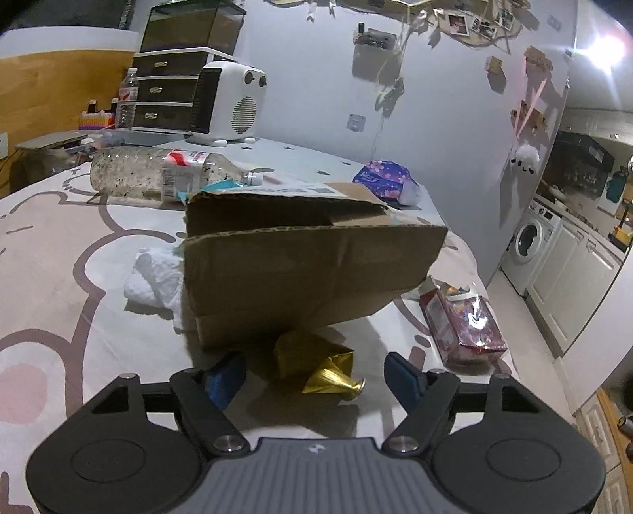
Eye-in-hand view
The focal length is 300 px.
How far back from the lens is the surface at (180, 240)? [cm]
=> approx. 25.8 cm
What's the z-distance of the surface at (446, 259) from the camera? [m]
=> approx. 0.371 m
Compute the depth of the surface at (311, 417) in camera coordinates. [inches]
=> approx. 5.7 in
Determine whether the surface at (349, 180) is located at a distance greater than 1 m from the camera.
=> no
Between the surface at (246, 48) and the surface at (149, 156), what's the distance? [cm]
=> approx. 85.1 cm
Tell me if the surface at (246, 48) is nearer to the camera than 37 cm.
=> no
